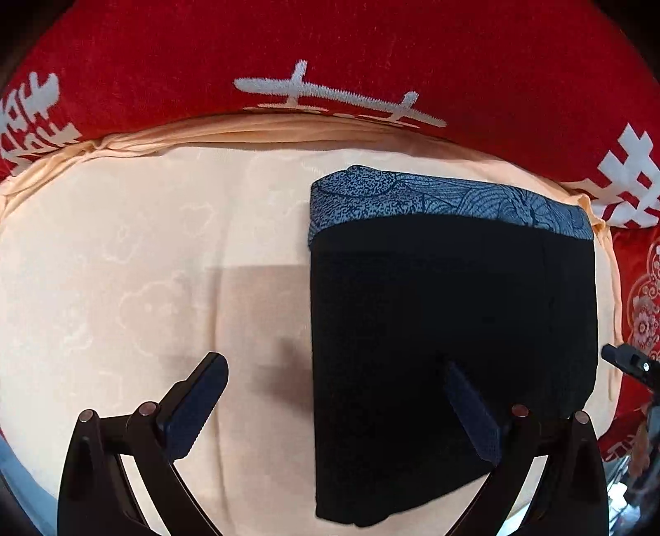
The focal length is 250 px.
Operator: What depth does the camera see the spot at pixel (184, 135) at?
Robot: 6.5 in.
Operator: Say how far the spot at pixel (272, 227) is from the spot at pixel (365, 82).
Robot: 4.9 in.
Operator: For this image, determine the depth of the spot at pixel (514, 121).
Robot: 5.3 in.
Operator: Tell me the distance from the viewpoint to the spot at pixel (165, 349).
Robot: 6.4 in.
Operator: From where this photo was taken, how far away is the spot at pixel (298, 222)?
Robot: 7.5 in.
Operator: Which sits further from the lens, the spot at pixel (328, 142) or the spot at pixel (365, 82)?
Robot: The spot at pixel (328, 142).
